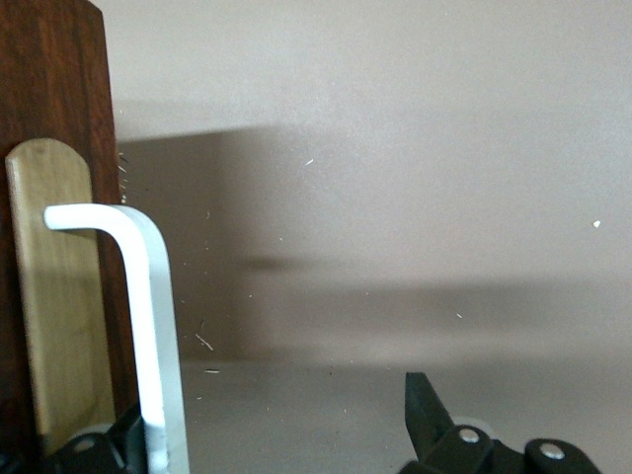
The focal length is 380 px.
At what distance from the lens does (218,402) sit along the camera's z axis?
28.5 centimetres

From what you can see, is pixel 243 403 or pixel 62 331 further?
pixel 243 403

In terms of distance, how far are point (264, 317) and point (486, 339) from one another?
15.3cm

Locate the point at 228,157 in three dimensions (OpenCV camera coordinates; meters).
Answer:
(-0.064, -0.059, 0.269)

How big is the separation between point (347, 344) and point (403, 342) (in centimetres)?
3.9

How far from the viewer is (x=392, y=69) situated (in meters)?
0.248

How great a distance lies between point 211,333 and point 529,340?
0.220 m

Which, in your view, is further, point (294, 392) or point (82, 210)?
point (294, 392)

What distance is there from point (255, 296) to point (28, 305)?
16.7 centimetres

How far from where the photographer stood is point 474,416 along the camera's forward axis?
25.9 cm

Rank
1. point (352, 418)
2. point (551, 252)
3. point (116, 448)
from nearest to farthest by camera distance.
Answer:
point (116, 448)
point (551, 252)
point (352, 418)

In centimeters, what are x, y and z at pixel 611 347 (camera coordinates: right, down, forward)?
(18.8, 6.8, 24.3)

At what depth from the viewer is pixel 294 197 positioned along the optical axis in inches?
10.42

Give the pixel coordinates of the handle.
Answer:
[150,326]

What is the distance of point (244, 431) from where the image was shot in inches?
11.17

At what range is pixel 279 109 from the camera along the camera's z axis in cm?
26.1

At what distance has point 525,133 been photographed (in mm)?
240

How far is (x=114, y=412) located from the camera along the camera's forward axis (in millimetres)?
137
